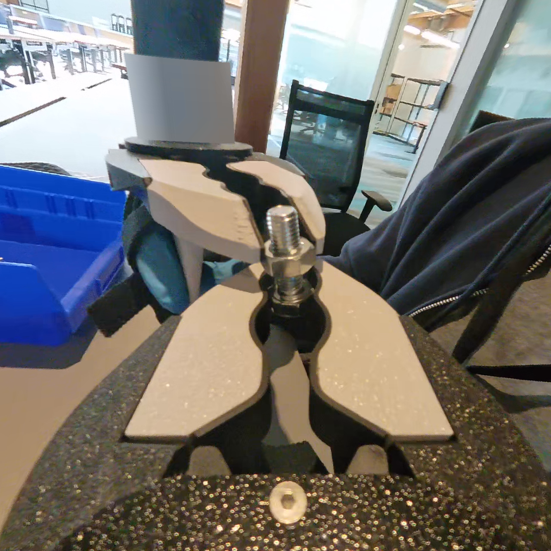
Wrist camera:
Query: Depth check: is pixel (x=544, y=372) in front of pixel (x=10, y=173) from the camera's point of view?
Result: Yes
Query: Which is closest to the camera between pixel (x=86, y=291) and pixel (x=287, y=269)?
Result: Pixel (x=287, y=269)
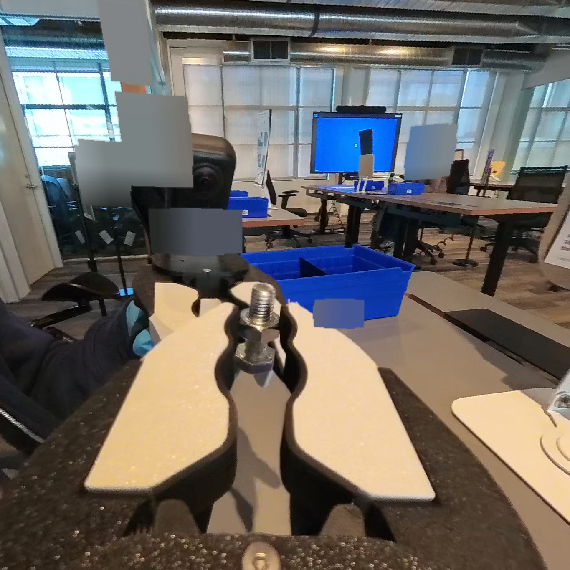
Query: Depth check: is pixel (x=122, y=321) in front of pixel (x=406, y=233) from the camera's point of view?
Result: Yes
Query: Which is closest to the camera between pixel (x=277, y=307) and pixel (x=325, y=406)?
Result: Pixel (x=325, y=406)
